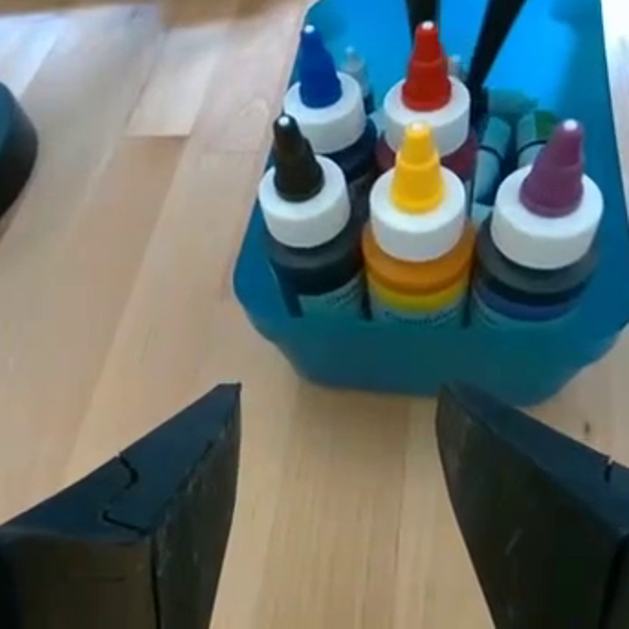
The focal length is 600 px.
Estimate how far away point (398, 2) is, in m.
0.28
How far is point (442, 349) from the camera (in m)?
0.20
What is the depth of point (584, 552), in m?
0.06
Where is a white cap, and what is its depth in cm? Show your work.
Pixel: (305, 224)
Edge pixels: (262, 214), (347, 193)
Span in pixels = sqrt((347 - 262)^2 + (214 - 193)^2) = 88 px
Physical span ≈ 2.6 cm
Depth = focal length * physical span / span in pixels = 600 * 2.6 / 88 = 17.7 cm
